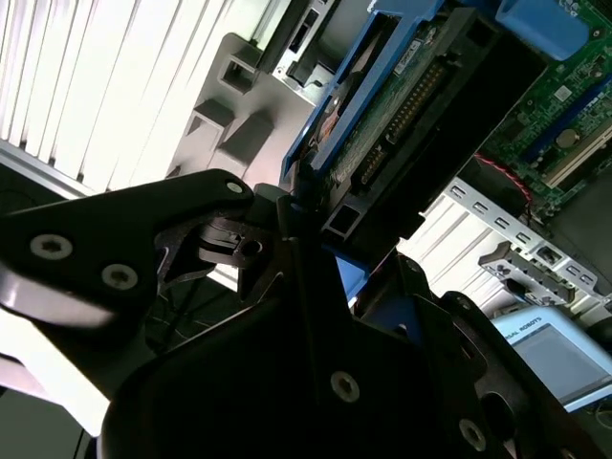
Operator: How much deeper does the spot at pixel (476, 299) sit in the image than the spot at pixel (177, 89)?
Robot: Just about 10.6 centimeters.
Operator: depth from camera for the spot at pixel (436, 327)
Robot: I'd estimate 9.5 centimeters.
Operator: is the spot at pixel (424, 151) further away than 20 centimeters from cam
Write 1 for yes and 0 for no.
Robot: 0
Operator: Please tell me whether the spot at pixel (537, 330) or the spot at pixel (494, 380) is farther from the camera.
Robot: It's the spot at pixel (537, 330).
Operator: Find the distance between the spot at pixel (426, 75) and the camera.
Robot: Somewhere near 9.5 centimeters.
Operator: I'd like to know the distance between the spot at pixel (494, 380) and the spot at pixel (436, 327).
Robot: About 2.7 centimeters.
Operator: How far is it from the spot at pixel (426, 75) over to the spot at pixel (476, 299)?
Robot: Around 51.1 centimeters, point to point.
